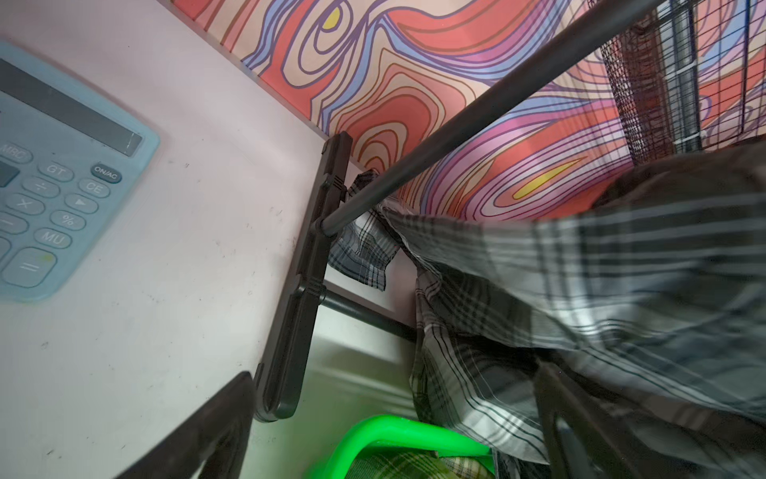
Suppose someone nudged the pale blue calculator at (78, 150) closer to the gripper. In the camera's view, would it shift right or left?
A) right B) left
A
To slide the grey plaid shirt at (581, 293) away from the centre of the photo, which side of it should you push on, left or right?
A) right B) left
B
